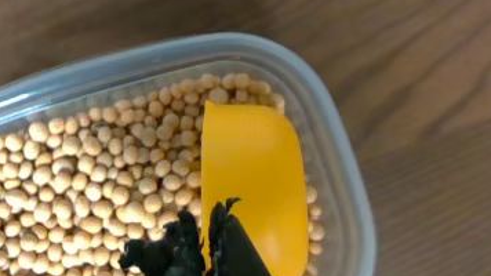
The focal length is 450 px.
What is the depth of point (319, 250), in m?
0.169
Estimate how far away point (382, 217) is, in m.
0.229
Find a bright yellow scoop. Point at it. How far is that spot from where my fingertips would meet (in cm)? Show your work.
Where the fingertips would meet: pixel (190, 261), depth: about 9.5 cm
Bright yellow scoop: pixel (253, 162), depth: about 12.9 cm
Ahead = object depth - fingertip depth = 12.9 - 9.5 = 3.4 cm
Right of the fingertips: about 1.8 cm
Down from the fingertips: about -1.6 cm
Distance = sqrt(ahead^2 + right^2 + down^2) = sqrt(3.4^2 + 1.8^2 + (-1.6)^2) = 4.2 cm
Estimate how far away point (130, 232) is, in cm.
16.6
